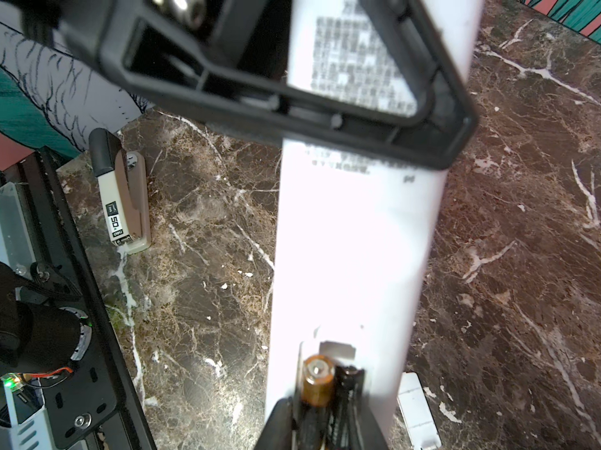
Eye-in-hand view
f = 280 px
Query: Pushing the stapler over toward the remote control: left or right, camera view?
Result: Right.
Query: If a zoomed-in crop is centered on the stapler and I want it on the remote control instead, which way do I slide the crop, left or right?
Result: Right.
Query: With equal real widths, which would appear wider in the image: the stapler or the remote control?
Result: The remote control.
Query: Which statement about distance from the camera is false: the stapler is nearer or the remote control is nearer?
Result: The stapler is nearer.
